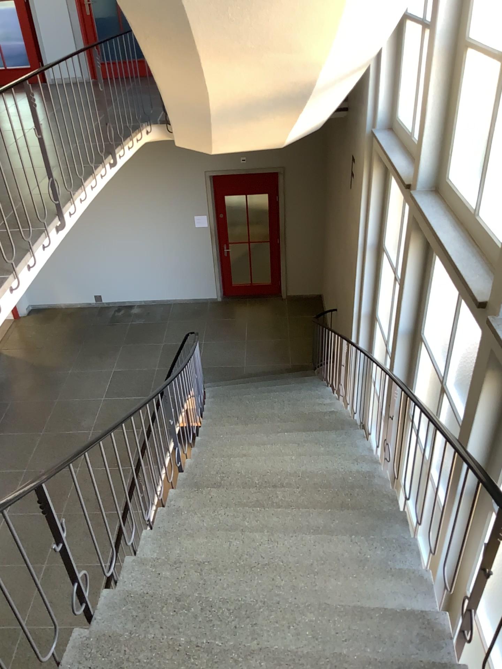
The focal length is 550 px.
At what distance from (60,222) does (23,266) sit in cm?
63

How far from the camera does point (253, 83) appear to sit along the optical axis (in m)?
3.68

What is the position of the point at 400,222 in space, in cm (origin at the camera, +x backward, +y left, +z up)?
(-459, -125, 87)

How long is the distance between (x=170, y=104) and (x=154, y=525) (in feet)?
10.2

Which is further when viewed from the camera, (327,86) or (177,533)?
(327,86)

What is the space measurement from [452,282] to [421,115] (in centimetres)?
135

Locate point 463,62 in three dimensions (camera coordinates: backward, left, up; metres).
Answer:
(-3.36, -1.29, 1.61)

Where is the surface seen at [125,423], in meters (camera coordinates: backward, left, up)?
(-3.11, 0.70, -0.54)

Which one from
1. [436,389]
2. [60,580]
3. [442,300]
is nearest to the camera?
[60,580]

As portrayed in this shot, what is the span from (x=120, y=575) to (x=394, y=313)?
124 inches

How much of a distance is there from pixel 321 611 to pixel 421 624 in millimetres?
436

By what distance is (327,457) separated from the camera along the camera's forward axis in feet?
15.1

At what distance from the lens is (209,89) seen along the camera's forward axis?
377 centimetres

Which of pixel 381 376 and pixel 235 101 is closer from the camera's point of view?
pixel 235 101

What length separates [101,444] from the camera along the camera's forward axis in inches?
108

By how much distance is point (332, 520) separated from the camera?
349 centimetres

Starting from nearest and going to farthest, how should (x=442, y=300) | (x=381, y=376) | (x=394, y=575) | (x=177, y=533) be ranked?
(x=394, y=575)
(x=177, y=533)
(x=442, y=300)
(x=381, y=376)

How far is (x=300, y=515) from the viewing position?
3.56m

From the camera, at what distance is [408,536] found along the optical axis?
3.29 meters

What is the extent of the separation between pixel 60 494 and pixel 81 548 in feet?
1.27

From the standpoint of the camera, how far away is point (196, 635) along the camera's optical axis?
2.32m

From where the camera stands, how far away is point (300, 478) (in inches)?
164
